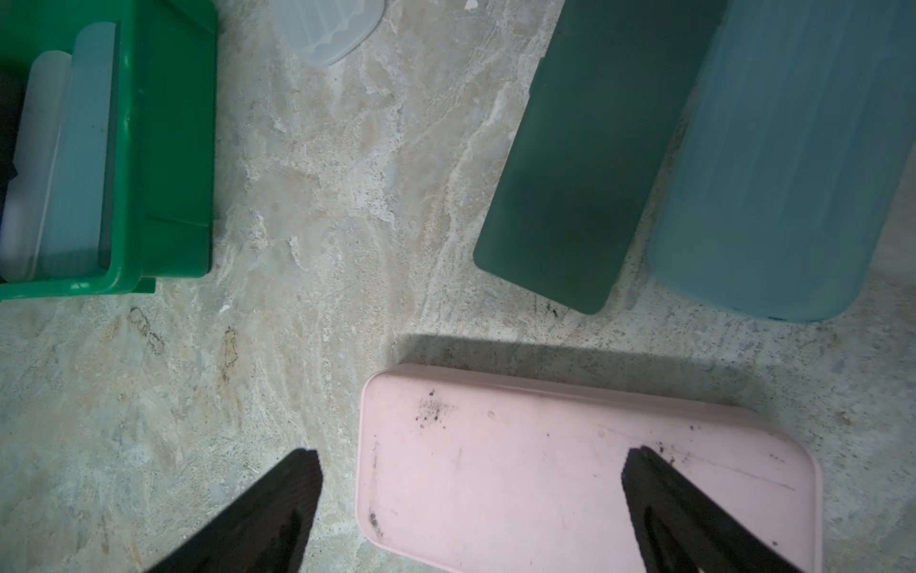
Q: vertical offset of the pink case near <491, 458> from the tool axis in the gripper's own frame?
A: 5.0 cm down
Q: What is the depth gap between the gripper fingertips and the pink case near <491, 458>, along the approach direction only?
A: 4.0 cm
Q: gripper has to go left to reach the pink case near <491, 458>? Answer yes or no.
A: No
